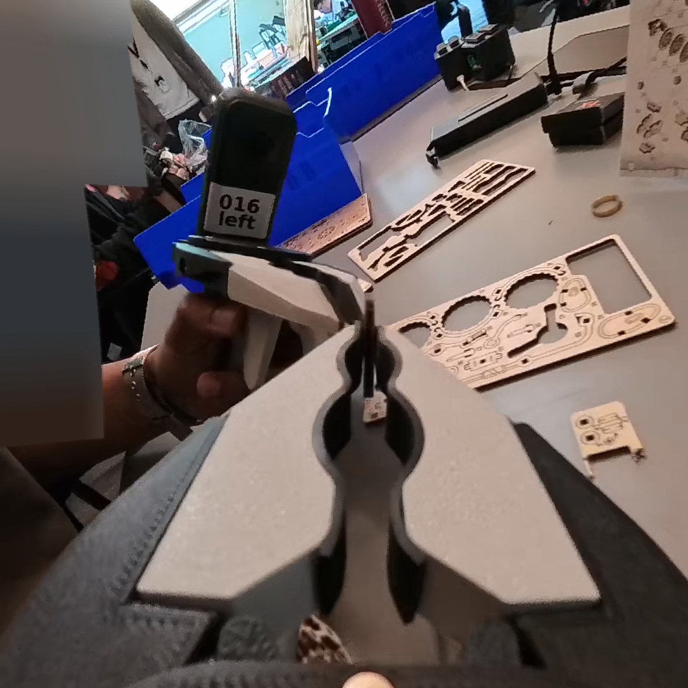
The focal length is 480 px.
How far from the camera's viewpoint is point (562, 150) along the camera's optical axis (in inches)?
16.29

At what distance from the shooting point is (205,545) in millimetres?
70

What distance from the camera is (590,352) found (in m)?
0.231

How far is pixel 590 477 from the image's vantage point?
7.17 inches

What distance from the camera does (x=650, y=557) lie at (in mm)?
65

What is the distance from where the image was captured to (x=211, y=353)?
282 millimetres

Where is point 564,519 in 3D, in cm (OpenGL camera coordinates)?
(3.4, -2.7, -7.1)

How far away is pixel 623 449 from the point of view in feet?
0.604

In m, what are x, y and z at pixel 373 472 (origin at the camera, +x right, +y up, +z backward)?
(0.016, -0.069, -0.249)

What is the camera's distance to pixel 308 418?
9.5 cm

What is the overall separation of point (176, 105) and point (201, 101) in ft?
0.284

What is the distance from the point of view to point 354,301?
19.3 cm

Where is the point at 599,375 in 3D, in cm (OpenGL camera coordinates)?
(11.9, -1.6, -21.7)
